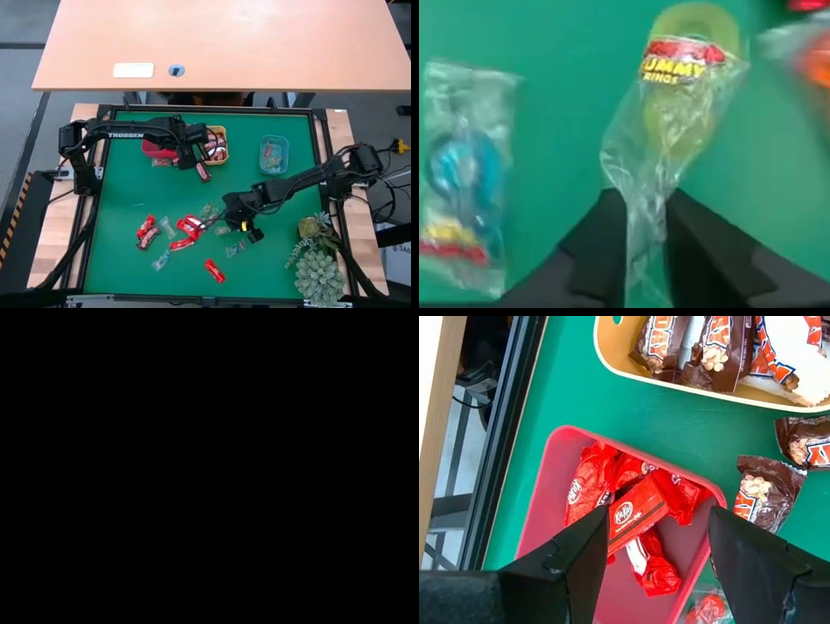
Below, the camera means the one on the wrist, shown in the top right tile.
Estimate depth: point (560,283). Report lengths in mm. 62
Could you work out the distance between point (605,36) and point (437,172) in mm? 76
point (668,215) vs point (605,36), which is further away point (605,36)
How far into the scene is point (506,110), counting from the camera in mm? 152
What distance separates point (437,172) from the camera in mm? 149
